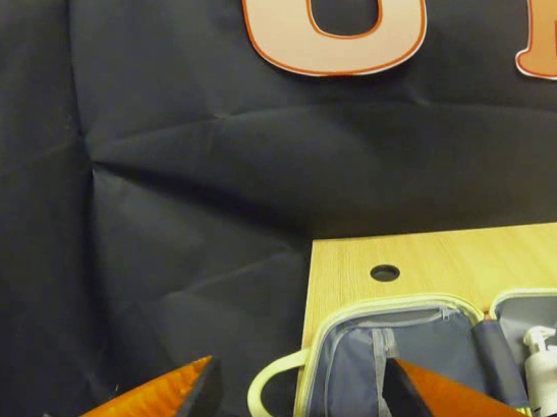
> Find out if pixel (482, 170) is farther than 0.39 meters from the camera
Yes
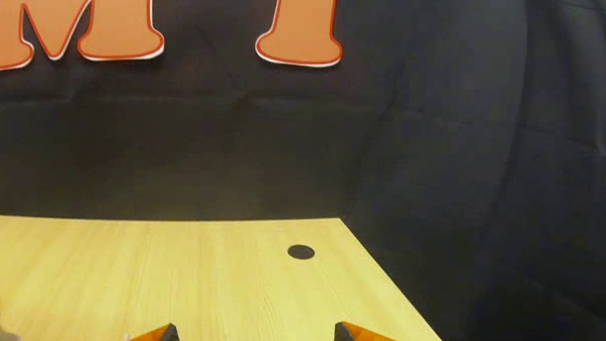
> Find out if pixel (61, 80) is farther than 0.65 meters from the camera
No
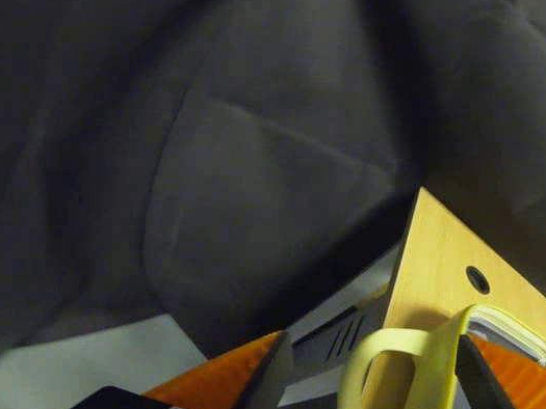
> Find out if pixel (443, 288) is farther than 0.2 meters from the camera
Yes
